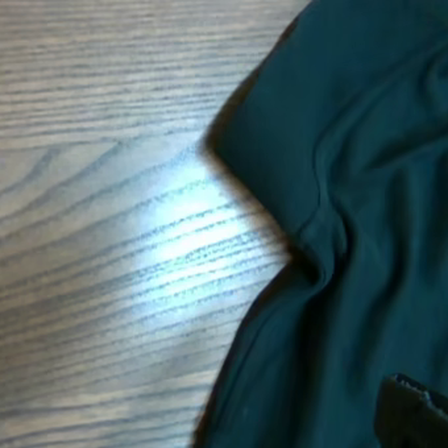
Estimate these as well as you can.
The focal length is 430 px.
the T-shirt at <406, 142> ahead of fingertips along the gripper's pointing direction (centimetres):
16.0
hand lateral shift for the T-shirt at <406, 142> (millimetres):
right: 126
